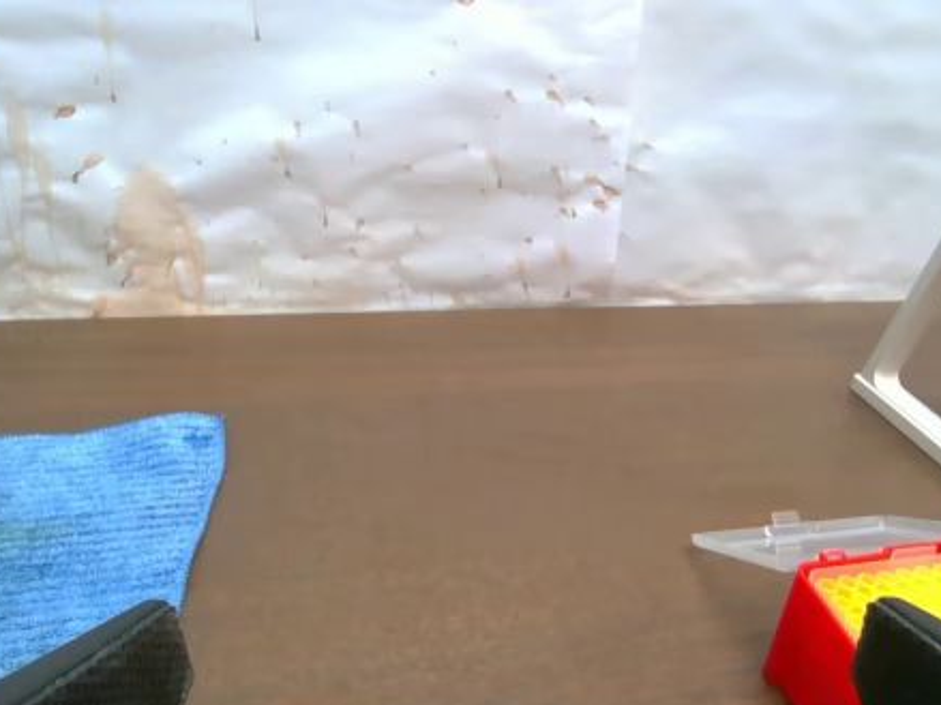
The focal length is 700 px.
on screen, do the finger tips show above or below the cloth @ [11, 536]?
Below
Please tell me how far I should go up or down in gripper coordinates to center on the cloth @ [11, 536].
Down: 14.0 centimetres
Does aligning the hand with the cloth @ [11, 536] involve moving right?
No
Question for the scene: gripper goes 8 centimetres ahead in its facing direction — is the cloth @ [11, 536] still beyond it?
Yes
